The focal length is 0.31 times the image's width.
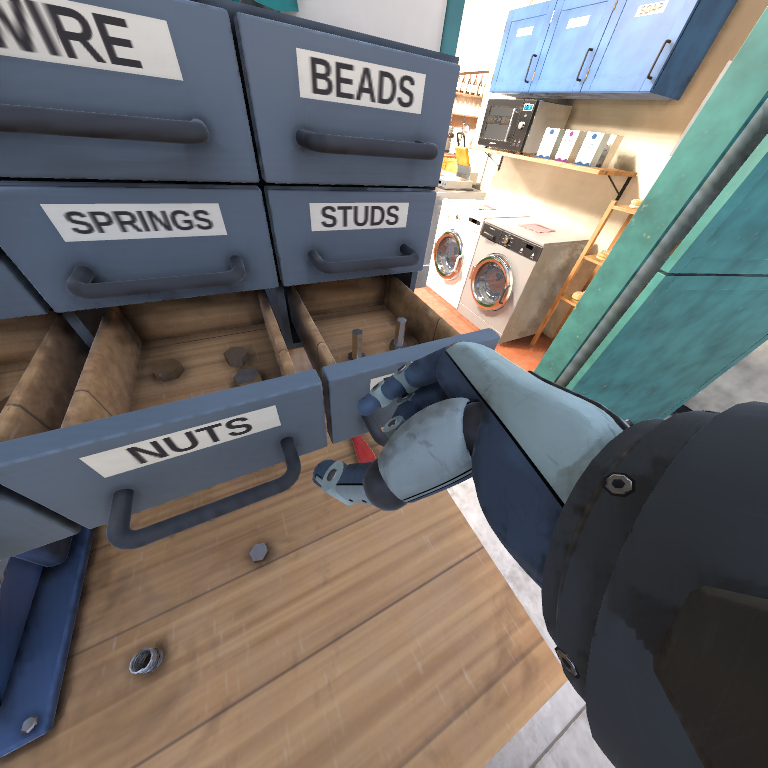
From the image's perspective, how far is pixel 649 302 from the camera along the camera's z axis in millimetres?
1044

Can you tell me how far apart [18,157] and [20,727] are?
489 millimetres

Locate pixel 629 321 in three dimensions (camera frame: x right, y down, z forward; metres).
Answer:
(0.992, -0.252, 1.097)

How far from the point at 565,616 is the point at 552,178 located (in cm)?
311.0

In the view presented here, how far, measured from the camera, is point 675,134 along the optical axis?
5.255ft

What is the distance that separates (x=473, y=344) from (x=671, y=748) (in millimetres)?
100

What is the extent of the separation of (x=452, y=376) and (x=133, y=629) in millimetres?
488

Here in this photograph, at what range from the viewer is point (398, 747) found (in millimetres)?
278

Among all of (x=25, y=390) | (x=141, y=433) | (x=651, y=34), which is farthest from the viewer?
(x=651, y=34)

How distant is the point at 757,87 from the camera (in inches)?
28.31

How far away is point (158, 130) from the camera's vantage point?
0.485 feet

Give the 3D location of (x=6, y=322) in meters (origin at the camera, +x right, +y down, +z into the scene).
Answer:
(-0.335, -0.055, 0.241)

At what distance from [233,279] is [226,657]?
41.3 cm

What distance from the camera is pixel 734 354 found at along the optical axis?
1.446 meters

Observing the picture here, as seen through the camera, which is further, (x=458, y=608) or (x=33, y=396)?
(x=458, y=608)

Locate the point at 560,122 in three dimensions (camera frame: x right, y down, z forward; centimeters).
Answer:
(131.7, -195.1, 202.7)

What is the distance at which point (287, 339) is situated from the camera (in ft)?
1.098

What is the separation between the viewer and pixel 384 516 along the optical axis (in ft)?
1.436

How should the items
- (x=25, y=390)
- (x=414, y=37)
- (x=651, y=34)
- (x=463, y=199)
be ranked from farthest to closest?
(x=463, y=199) → (x=651, y=34) → (x=414, y=37) → (x=25, y=390)

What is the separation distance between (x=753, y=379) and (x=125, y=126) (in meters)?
2.817

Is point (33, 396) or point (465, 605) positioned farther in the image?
point (465, 605)

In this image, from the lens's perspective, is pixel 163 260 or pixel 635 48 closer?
pixel 163 260

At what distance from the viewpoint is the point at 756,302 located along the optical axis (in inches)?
46.25
